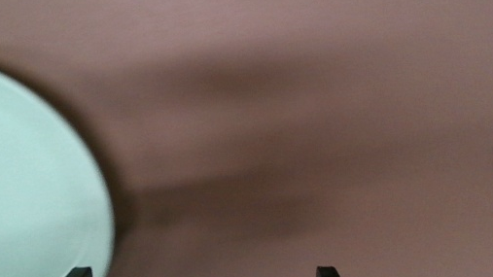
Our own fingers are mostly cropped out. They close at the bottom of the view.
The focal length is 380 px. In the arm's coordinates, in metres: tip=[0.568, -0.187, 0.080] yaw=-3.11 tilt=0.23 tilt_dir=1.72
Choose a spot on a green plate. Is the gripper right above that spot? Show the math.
Green plate: at (11, 190)
Spot straight below the gripper: (209, 184)
Offset right in the image ≈ -0.126 m
Offset up in the image ≈ 0.003 m
Image right, in the arm's axes = (cos(yaw), sin(yaw)) = (cos(-3.11), sin(-3.11)) = (-1.000, -0.032)
Image up, in the arm's axes = (-sin(yaw), cos(yaw)) = (0.032, -1.000)
Move = offset right × image right + offset up × image up = -0.126 × (-1.000, -0.032) + 0.003 × (0.032, -1.000) = (0.126, 0.001) m
Goal = tip + move = (0.568, -0.187) + (0.126, 0.001) = (0.694, -0.186) m
Distance to move = √(0.126² + 0.001²) = 0.126 m
Lined up (within 0.02 m)? 0.126 ≥ 0.02, so no
